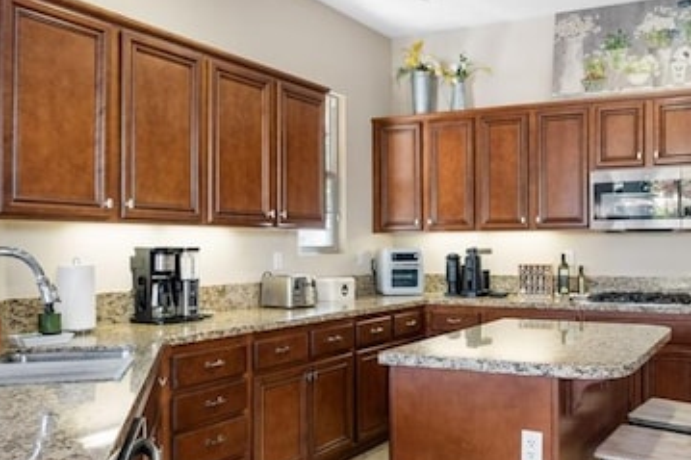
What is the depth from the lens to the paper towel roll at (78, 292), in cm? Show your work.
Opposite edges: (75, 260), (77, 333)
Physical span parallel to the image plane ≈ 31.4 cm
Span in the image = √((77 − 75)² + (333 − 260)²) = 73 px
Focal length ≈ 670 px
Distance from the camera = focal length × physical span / span in the image = 670 × 31.4 / 73 = 288.2 cm
